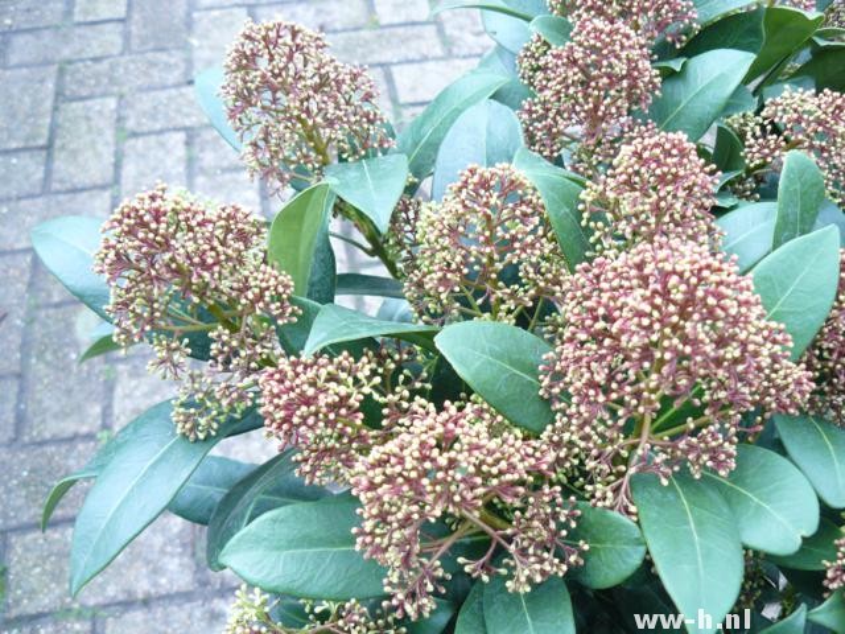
Looking at the picture, what's the actual width of the flower cluster at (663, 365) (centimetres)?
Answer:
10.8cm
Quick one: is the green leaf at (135, 489) under 6cm wide? True or false?
Answer:
true
Between the green leaf at (135, 489) and the gray brick at (62, 377), which is at greater depth?
Answer:
the gray brick
Actual length of the green leaf at (135, 489), please. In centimetres, please.
Answer:
12.5cm
I need the width of the gray brick at (62, 377). In centimetres, please.
Answer:
9.0cm
